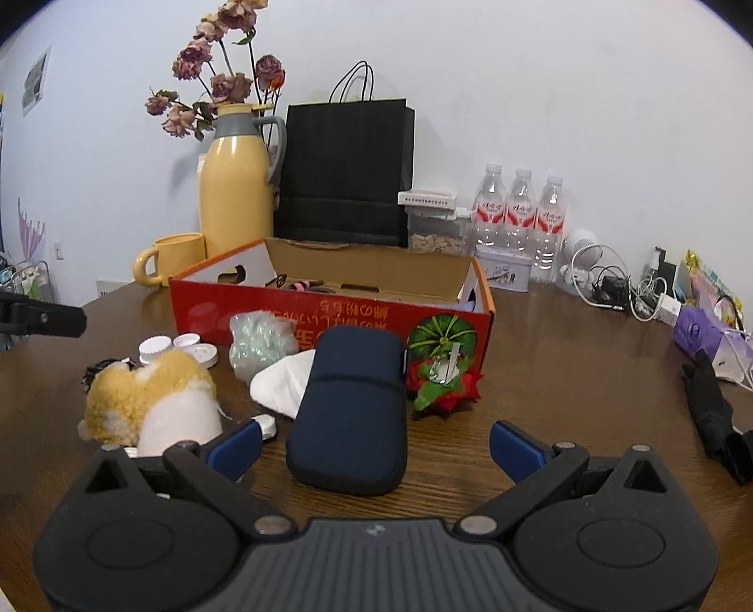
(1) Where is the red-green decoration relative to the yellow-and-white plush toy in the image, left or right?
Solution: Right.
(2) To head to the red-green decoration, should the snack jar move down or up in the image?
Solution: Down.
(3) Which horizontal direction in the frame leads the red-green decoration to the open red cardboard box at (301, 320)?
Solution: Left.
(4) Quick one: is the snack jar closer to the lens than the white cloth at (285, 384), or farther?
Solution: Farther.
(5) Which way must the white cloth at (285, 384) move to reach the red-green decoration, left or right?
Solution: Right.
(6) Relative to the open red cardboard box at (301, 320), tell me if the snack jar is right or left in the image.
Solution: Right.
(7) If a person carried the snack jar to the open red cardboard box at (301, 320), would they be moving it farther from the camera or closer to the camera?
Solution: Closer.
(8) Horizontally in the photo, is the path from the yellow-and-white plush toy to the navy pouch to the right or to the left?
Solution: Right.
